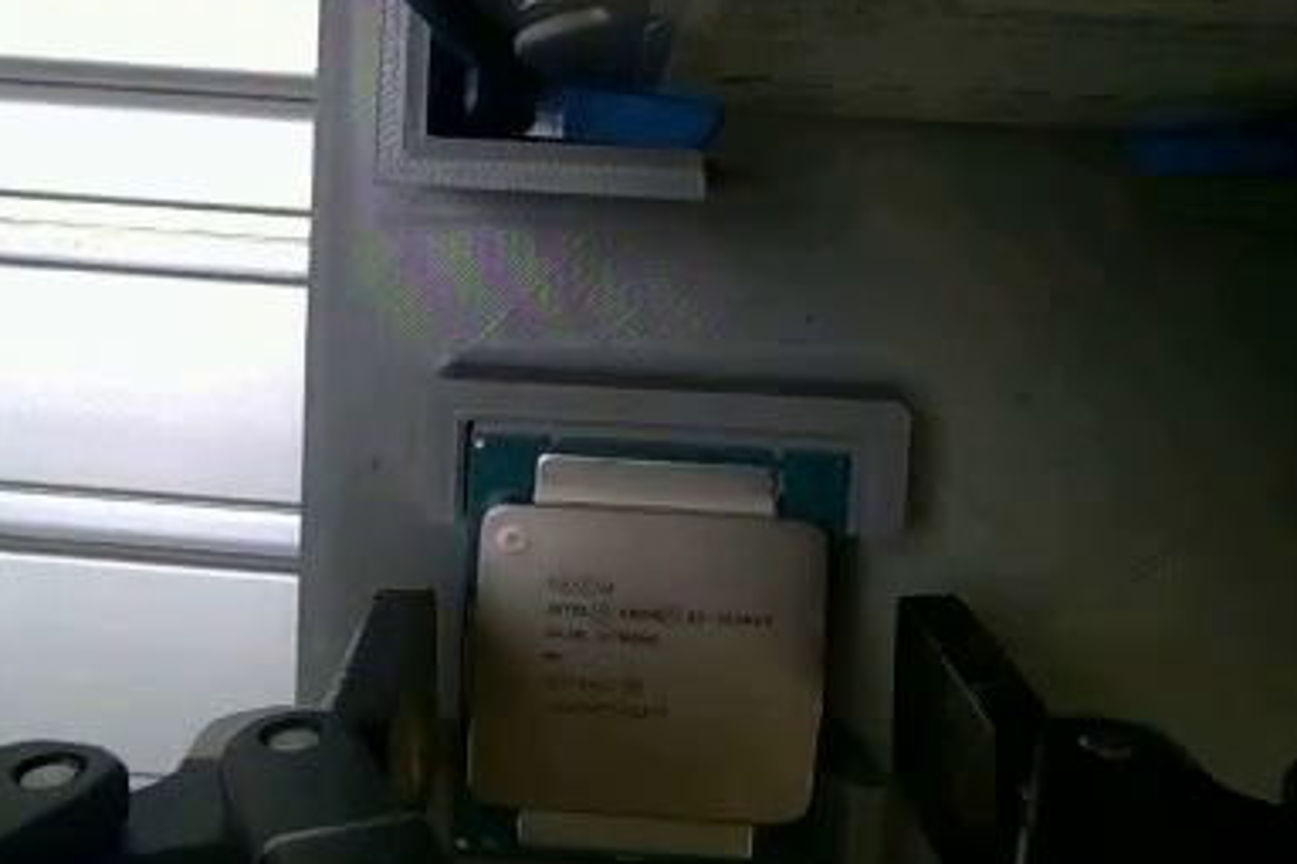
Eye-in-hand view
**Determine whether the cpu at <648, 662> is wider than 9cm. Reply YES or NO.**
NO

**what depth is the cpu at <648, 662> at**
About 15cm.

